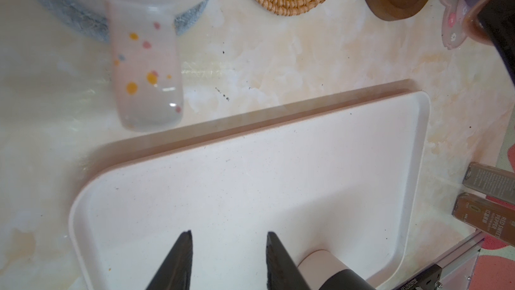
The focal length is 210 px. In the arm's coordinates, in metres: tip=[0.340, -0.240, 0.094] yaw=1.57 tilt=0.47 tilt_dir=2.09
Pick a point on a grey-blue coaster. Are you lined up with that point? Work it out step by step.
Grey-blue coaster: pixel (88, 23)
Going straight down, the gripper lands at: (188, 167)
Offset right in the picture ≈ -0.053 m
Offset up in the picture ≈ 0.093 m
Picture right, in the arm's axes = (cos(yaw), sin(yaw)) = (cos(1.57), sin(1.57)) = (0.001, 1.000)
Picture up, in the arm's axes = (-sin(yaw), cos(yaw)) = (-1.000, 0.001)
Move = offset right × picture right + offset up × picture up = -0.053 × (0.001, 1.000) + 0.093 × (-1.000, 0.001) = (-0.093, -0.053) m
Target = tip + move = (0.340, -0.240) + (-0.093, -0.053) = (0.247, -0.293) m
Distance to move = √((-0.093)² + (-0.053)²) = 0.107 m
Lined up (within 0.02 m)? 0.107 ≥ 0.02, so no
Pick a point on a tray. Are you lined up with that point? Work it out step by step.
Tray: pixel (316, 177)
Going straight down, the gripper lands at: (188, 167)
Offset right in the picture ≈ 0.133 m
Offset up in the picture ≈ -0.036 m
Picture right, in the arm's axes = (cos(yaw), sin(yaw)) = (cos(1.57), sin(1.57)) = (0.001, 1.000)
Picture up, in the arm's axes = (-sin(yaw), cos(yaw)) = (-1.000, 0.001)
Move = offset right × picture right + offset up × picture up = 0.133 × (0.001, 1.000) + (-0.036) × (-1.000, 0.001) = (0.036, 0.133) m
Target = tip + move = (0.340, -0.240) + (0.036, 0.133) = (0.376, -0.107) m
Distance to move = √(0.036² + 0.133²) = 0.138 m
Lined up (within 0.02 m)? 0.138 ≥ 0.02, so no
